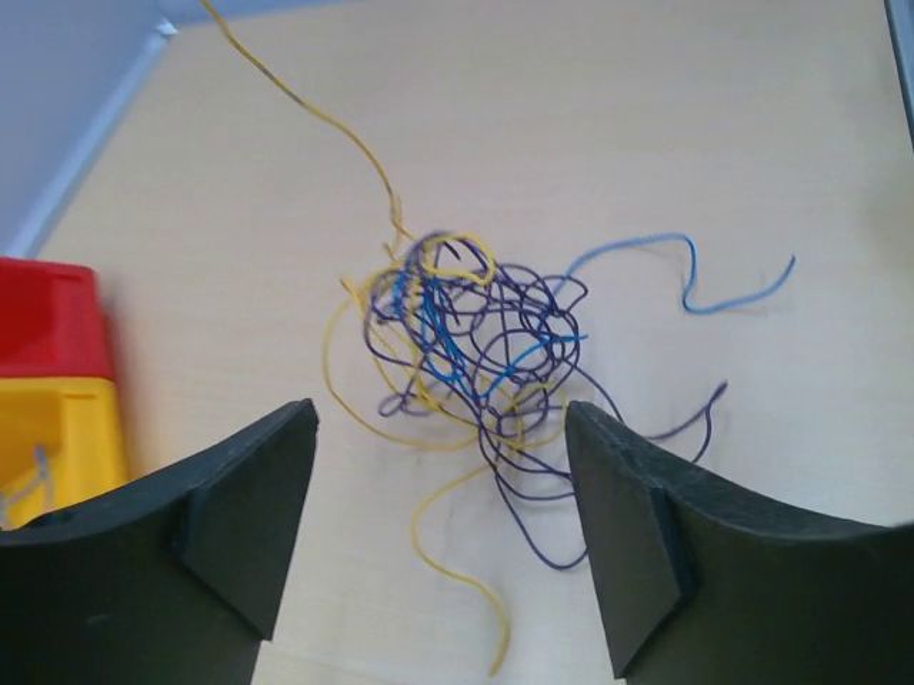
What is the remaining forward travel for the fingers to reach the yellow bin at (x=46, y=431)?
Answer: Roughly 11.5 centimetres ahead of the tips.
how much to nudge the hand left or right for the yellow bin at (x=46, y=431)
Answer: It's 27.8 centimetres to the left.
